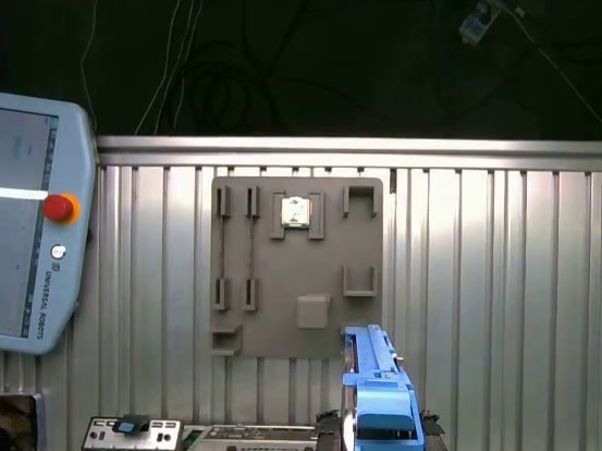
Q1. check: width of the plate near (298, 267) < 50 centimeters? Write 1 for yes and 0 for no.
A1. 1

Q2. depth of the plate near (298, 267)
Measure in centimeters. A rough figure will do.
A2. 52 centimeters

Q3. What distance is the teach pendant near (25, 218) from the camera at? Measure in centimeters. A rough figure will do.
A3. 50 centimeters

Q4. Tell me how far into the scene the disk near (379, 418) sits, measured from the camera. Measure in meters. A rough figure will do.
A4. 0.14 meters

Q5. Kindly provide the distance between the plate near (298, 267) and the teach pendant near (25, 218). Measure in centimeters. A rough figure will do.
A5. 32 centimeters

